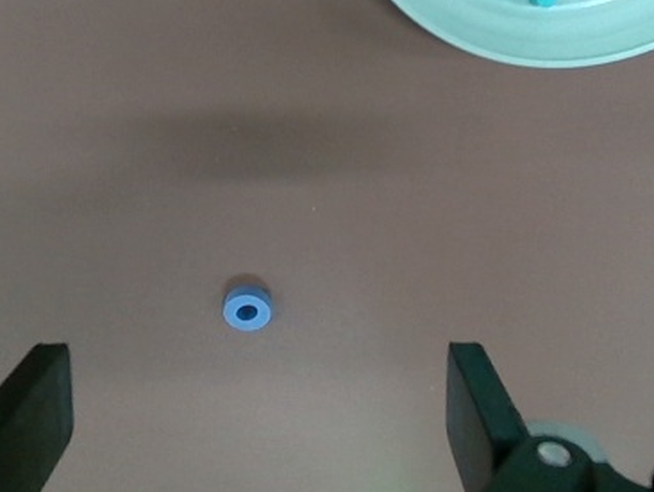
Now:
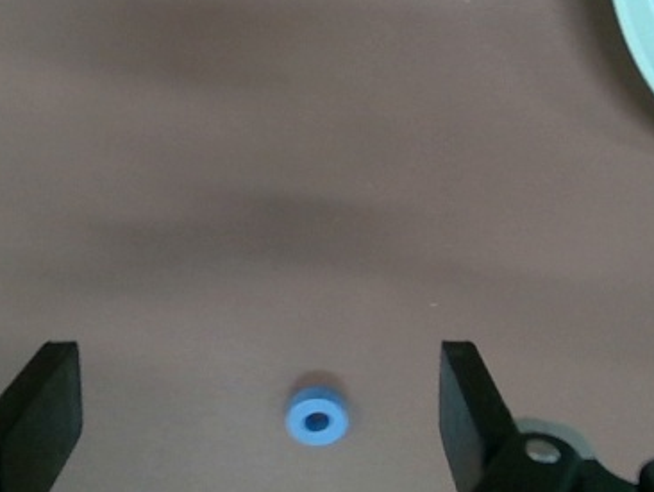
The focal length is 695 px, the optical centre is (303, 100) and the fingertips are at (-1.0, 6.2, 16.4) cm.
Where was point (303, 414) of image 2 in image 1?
[236, 308]
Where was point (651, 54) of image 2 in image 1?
out of view
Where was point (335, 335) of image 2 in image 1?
[244, 244]
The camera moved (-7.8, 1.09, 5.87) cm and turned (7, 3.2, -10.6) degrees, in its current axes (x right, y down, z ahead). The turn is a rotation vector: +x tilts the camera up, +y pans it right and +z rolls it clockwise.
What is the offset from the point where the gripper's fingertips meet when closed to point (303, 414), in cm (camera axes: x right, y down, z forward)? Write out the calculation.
Same point in image 1: (236, 308)
Lens distortion: small
Without the rotation = (236, 308) rotated by (-7, -3.2, 10.6) degrees = (145, 386)
Disparity in x = 145 − 303 = -158 px
Pixels from centre = 145 − 303 = -158 px
Depth = (focal length × move right − pixels from centre × move ahead) ÷ disparity = (695 × (-7.8) − (-158) × 5.87) ÷ (-158) = (-5421 − (-927.46)) ÷ (-158) = -4493.54 ÷ (-158) = 28.4 cm
Right of the camera = (x − centre x) × depth ÷ focal length = (303 − 303) × 28.4 ÷ 695 = 0.0 cm
Down from the camera = (y − centre y) × depth ÷ focal length = (414 − 100) × 28.4 ÷ 695 = 12.8 cm
Offset = (right, down, depth) − fingertips = (0.0, 12.8, 28.4) − (-1.0, 6.2, 16.4) = (1.0, 6.6, 12.0) cm
Between the fingers? no
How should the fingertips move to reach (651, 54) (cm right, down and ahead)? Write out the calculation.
Same point in image 1: out of view, so can't triangulate
Depth ≈ 21.5 cm
Right of the camera = (x − centre x) × depth ÷ focal length = (651 − 303) × 21.5 ÷ 695 = 10.8 cm
Down from the camera = (y − centre y) × depth ÷ focal length = (54 − 100) × 21.5 ÷ 695 = -1.4 cm
Offset = (right, down, depth) − fingertips = (10.8, -1.4, 21.5) − (-1.0, 6.2, 16.4) = (11.8, -7.6, 5.1) cm
Between the fingers? no
